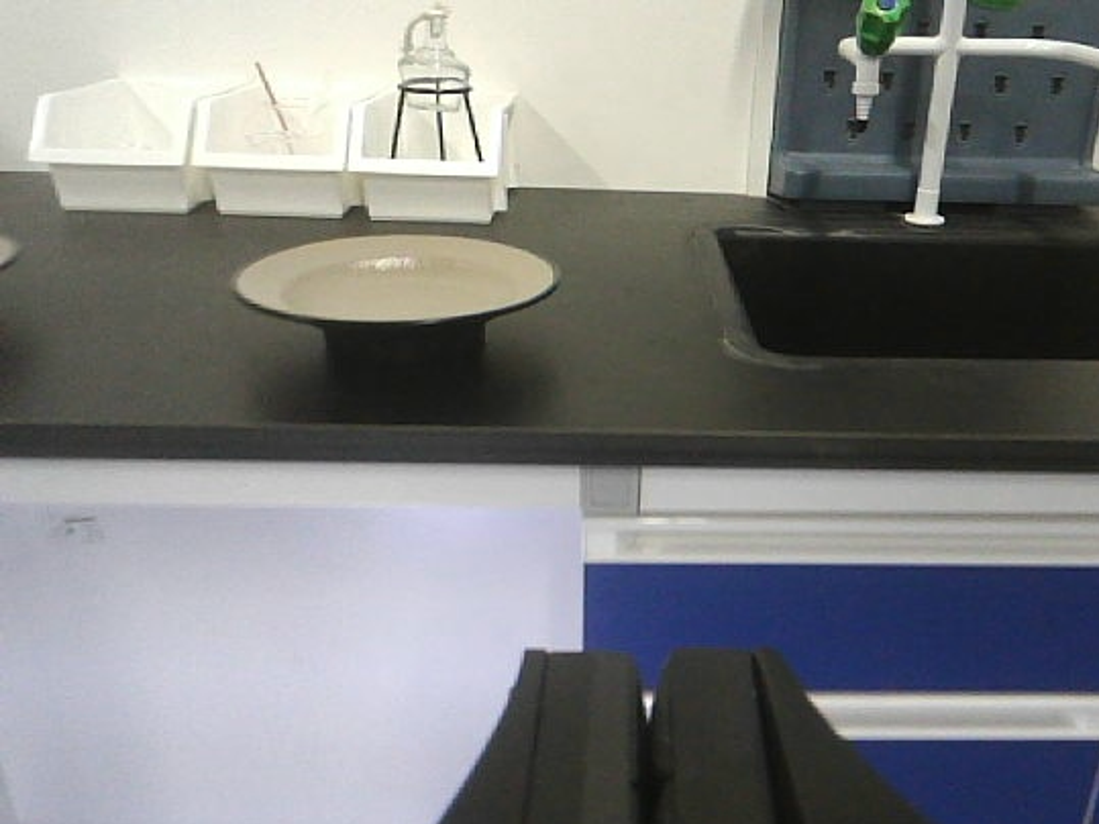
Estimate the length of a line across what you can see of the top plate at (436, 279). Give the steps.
Physical size: about 22.0 cm
Endpoints: (237, 279), (555, 279)
Apparent size = 555 - 237 = 318 px
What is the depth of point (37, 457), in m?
0.621
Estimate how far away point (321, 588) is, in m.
1.101
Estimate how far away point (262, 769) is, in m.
1.197
